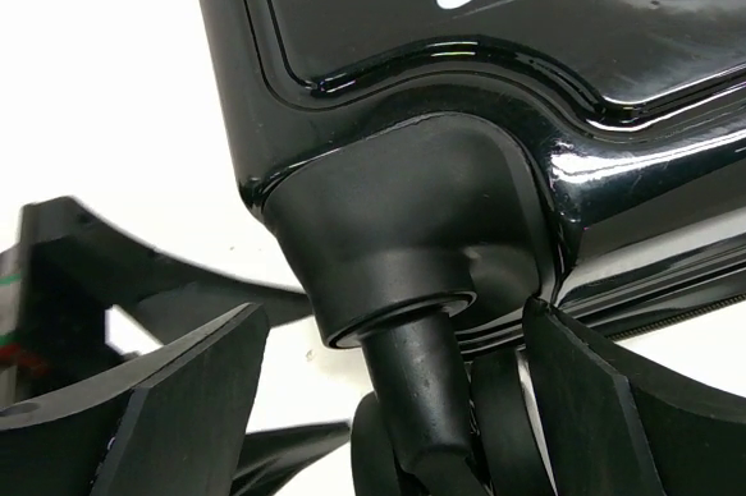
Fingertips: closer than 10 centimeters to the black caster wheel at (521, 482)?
yes

